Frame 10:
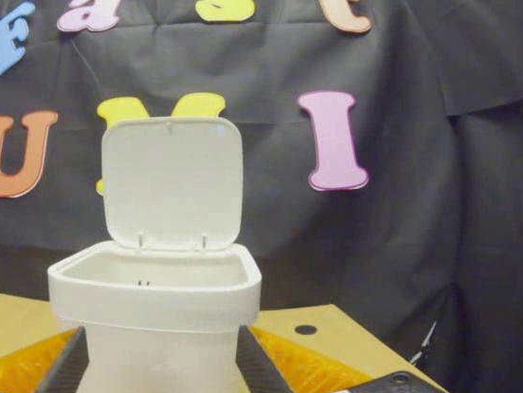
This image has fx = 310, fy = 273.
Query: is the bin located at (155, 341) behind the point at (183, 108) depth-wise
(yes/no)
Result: no
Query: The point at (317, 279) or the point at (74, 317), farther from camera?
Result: the point at (317, 279)
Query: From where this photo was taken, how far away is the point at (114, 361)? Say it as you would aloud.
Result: twenty-two centimetres
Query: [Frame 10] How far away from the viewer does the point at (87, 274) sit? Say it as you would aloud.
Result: twenty-nine centimetres
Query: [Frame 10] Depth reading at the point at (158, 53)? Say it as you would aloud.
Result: seventy-six centimetres
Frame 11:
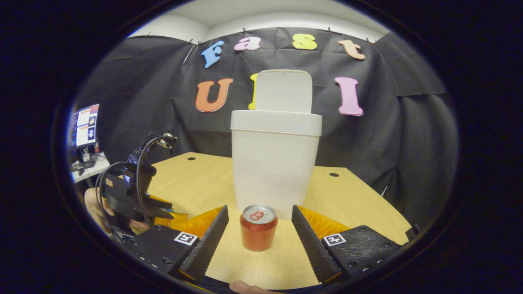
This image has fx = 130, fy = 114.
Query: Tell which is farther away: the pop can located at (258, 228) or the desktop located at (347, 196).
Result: the desktop
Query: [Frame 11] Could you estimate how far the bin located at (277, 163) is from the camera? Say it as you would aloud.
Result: twenty-seven centimetres
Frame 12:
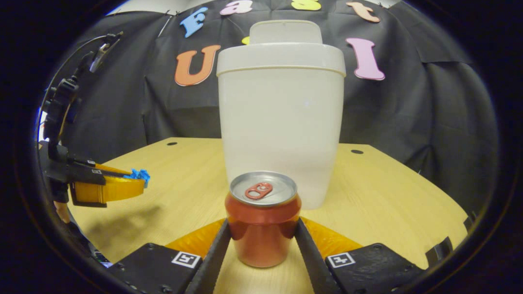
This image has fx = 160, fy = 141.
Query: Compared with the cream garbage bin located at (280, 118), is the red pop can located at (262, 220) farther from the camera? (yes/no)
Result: no
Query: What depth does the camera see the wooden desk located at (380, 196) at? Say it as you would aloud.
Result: twenty-six centimetres
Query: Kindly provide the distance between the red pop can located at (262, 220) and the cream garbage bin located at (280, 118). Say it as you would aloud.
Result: sixteen centimetres
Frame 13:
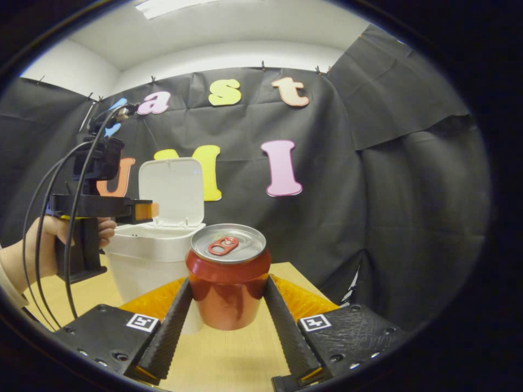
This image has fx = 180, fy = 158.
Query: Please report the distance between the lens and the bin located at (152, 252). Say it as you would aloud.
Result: twenty-three centimetres
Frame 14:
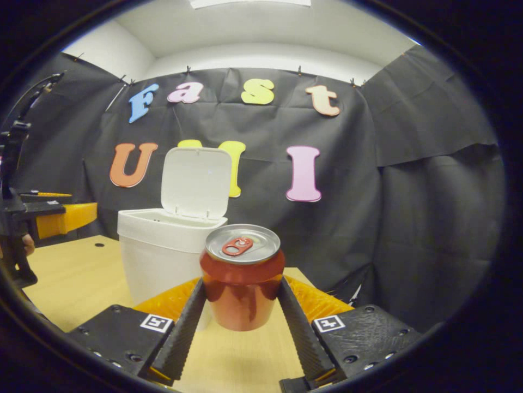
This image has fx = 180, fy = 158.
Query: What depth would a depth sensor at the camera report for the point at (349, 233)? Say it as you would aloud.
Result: seventy-seven centimetres
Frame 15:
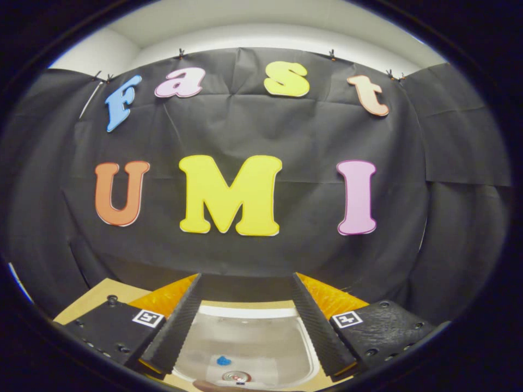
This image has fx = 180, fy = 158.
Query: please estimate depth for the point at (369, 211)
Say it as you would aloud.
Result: fifty-six centimetres
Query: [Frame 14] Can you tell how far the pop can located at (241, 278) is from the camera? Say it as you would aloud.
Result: ten centimetres
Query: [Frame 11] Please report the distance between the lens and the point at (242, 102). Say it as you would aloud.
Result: eighty centimetres
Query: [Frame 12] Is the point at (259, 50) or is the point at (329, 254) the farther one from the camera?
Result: the point at (259, 50)
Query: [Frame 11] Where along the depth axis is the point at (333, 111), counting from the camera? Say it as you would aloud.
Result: sixty-six centimetres
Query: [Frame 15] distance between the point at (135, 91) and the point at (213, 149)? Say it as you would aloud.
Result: sixty-one centimetres
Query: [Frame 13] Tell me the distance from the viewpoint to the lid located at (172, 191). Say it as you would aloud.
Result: forty-two centimetres
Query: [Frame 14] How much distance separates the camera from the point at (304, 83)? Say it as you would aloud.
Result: eighty-six centimetres
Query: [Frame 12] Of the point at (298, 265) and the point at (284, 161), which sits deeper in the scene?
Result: the point at (284, 161)
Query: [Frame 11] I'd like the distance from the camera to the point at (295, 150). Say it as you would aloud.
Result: twenty-five centimetres
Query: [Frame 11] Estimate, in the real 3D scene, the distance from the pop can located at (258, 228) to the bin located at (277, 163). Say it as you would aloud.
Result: fifteen centimetres
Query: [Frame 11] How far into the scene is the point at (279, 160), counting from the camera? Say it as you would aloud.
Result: twenty-six centimetres
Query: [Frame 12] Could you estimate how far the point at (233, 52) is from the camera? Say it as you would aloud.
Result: nineteen centimetres
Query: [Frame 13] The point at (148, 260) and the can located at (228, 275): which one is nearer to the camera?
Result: the can located at (228, 275)
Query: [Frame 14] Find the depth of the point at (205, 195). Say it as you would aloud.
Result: forty-four centimetres
